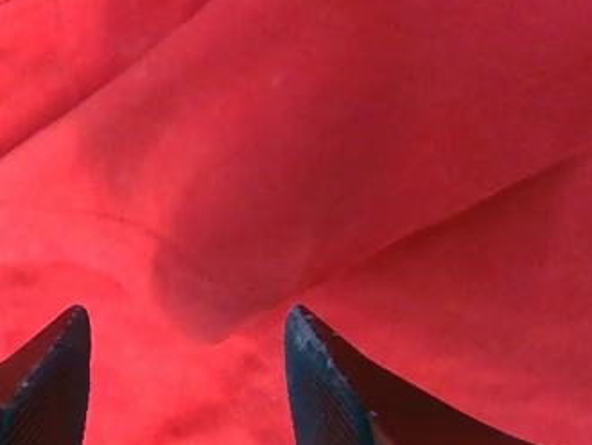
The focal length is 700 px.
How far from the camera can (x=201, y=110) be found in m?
0.15

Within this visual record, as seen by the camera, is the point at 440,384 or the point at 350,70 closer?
the point at 350,70

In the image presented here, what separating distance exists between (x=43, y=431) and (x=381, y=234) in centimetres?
7.8

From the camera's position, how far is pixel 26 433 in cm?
8.8

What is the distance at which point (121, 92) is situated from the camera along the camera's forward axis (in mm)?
153

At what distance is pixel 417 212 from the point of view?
0.472ft

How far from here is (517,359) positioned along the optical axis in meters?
0.15

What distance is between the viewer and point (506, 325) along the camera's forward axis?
14.7 cm

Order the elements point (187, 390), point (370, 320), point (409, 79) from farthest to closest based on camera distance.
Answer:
point (187, 390)
point (370, 320)
point (409, 79)

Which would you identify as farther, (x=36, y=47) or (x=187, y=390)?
(x=187, y=390)

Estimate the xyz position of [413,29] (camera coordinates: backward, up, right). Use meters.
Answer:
(-0.131, 0.035, 0.021)

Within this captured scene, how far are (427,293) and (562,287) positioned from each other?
0.03 meters

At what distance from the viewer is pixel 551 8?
123 millimetres

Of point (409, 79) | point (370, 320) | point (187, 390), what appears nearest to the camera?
point (409, 79)

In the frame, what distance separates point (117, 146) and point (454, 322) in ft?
0.27

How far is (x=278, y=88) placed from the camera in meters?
0.14

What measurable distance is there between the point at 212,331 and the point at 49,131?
6.3 centimetres

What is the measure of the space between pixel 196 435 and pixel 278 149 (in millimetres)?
89

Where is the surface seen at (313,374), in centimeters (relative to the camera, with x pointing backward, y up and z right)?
(-12.3, -2.7, 0.3)

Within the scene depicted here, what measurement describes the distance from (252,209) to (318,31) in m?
0.04

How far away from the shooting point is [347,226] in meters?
0.15

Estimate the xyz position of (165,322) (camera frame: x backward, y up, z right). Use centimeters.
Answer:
(-17.7, -2.6, -3.4)
